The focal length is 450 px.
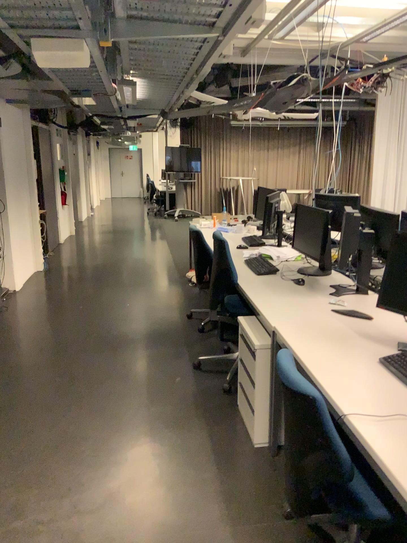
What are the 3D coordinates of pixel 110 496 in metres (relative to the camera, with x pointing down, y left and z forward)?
(1.08, 0.43, 2.11)

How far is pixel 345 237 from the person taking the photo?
9.55ft

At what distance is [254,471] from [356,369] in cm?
88

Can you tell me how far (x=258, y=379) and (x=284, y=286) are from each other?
0.74 meters

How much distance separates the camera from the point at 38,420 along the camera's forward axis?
2.71 m

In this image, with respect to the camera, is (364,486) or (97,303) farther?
(97,303)

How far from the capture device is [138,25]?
2037 mm

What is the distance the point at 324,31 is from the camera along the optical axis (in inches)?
125

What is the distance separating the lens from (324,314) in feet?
7.95

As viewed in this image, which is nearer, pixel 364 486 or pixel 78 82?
pixel 364 486

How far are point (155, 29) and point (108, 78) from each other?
58.6 inches

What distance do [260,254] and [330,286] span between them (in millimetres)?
1068

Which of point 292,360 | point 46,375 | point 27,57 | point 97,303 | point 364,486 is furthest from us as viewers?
point 97,303

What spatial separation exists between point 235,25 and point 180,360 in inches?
94.3

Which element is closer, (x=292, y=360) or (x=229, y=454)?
(x=292, y=360)

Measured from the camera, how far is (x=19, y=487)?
2.16 metres

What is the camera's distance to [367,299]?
2658 millimetres

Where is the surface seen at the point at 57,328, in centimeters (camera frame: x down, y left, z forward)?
(59, 135, 419)

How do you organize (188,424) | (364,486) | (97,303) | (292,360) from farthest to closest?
(97,303) > (188,424) > (292,360) > (364,486)

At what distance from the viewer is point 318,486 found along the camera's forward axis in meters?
1.54

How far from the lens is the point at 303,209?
3268 mm

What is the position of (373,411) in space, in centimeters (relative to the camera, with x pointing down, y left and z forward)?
(48, -56, 149)

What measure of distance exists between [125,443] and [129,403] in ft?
1.38
